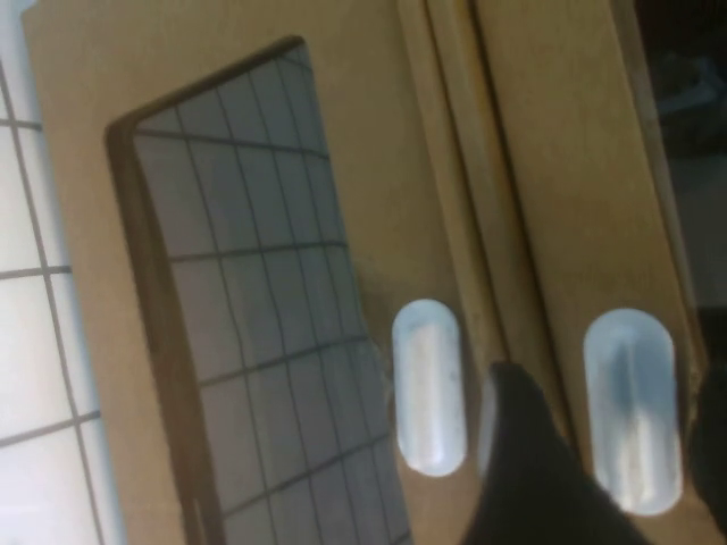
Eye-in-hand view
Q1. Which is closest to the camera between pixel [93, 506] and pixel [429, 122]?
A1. pixel [429, 122]

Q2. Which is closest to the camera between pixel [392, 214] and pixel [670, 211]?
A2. pixel [670, 211]

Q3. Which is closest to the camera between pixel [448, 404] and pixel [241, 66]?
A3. pixel [448, 404]

